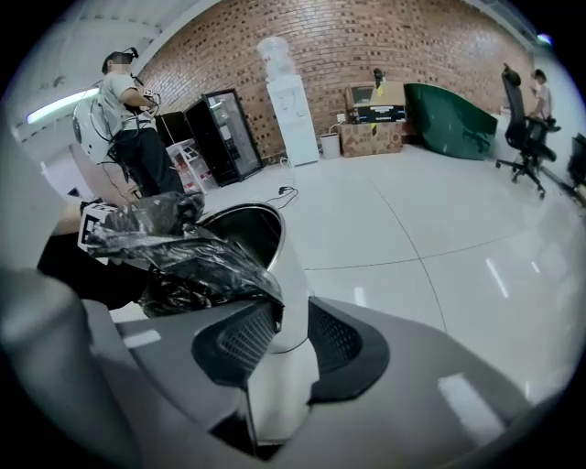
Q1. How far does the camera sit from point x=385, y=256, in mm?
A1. Depth: 419mm.

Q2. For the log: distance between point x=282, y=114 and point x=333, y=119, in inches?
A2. It comes to 26.7in.

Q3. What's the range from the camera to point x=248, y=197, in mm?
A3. 1105mm from the camera.

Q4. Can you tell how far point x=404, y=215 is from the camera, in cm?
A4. Close to 52.5cm.

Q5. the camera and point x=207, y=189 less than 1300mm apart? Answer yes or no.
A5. No.

